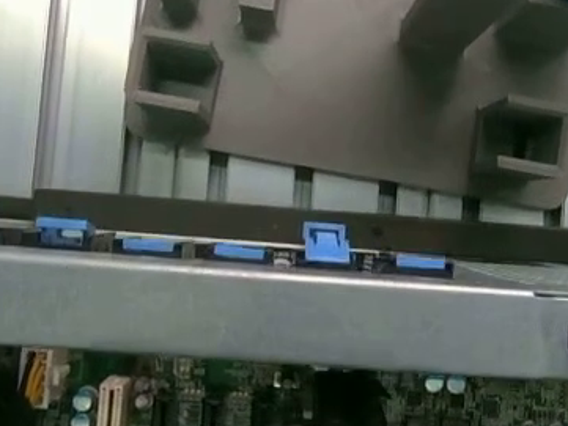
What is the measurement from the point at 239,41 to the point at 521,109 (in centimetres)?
12.7

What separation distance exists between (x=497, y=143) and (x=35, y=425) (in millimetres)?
235

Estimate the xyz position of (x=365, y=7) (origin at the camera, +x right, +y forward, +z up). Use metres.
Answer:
(0.038, 0.283, 0.096)

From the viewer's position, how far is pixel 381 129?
28.3 centimetres

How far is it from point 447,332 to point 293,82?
0.611ft

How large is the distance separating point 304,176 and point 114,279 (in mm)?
179

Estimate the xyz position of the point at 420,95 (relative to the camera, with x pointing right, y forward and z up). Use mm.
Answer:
(64, 283, 55)

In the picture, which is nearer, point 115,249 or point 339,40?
point 115,249

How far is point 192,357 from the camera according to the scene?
0.117 m

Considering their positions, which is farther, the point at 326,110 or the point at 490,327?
the point at 326,110

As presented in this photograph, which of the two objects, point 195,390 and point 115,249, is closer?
point 115,249

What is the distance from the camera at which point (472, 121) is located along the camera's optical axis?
0.931 ft

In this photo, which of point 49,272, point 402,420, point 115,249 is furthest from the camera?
point 402,420

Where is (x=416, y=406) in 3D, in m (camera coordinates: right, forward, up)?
(0.057, 0.266, -0.083)

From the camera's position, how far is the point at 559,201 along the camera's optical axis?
0.286 meters

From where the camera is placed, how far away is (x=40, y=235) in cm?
14.1

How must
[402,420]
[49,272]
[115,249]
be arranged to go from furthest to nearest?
1. [402,420]
2. [115,249]
3. [49,272]

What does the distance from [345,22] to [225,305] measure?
20.1cm

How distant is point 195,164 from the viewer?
11.23 inches

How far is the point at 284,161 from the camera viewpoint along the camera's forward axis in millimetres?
283

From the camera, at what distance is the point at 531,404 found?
0.266 meters

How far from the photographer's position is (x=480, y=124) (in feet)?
0.906
